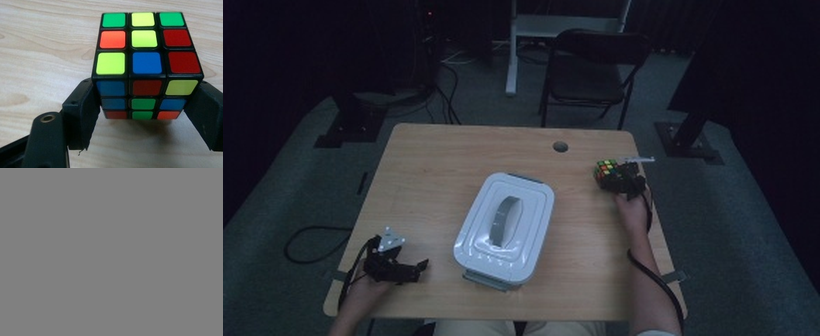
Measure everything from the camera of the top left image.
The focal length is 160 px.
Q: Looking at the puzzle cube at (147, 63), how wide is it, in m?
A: about 0.049 meters
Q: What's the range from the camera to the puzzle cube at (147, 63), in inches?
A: about 2.8 inches
